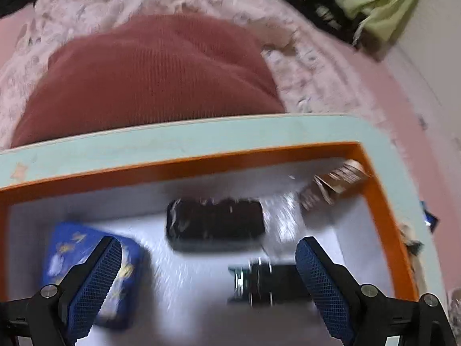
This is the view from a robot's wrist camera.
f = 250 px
Q1. Seen from the wrist camera, is moving the brown carton seen at (336, 182) toward the black case seen at (216, 226) a move to the right or to the left?
(a) left (b) right
A1. a

Q2. To be placed on the brown carton seen at (336, 182), does the blue tin seen at (128, 284) have to go down or up in the frame?
(a) up (b) down
A2. a

Q3. Someone wants to drag the blue tin seen at (128, 284) to the black case seen at (216, 226). Do they drag it right or left in the picture?
(a) left (b) right
A3. b

Q4. Which vertical direction in the frame gets the blue tin seen at (128, 284) over to the black case seen at (216, 226)?
(a) up (b) down
A4. a

